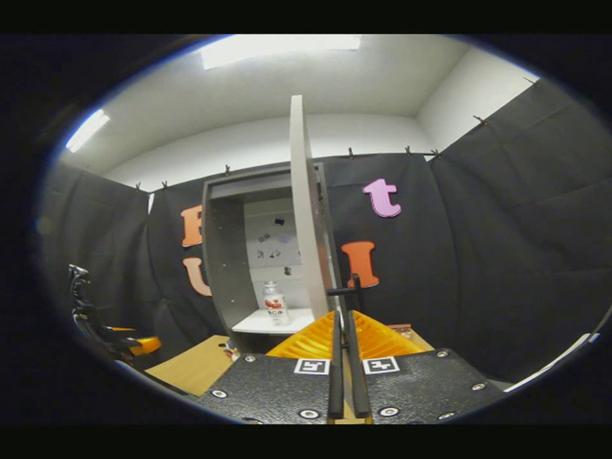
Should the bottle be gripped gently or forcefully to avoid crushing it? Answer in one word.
Gently
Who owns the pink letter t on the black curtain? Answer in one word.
Unknown
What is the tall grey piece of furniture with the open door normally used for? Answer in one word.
Storage
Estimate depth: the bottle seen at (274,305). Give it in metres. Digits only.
0.611
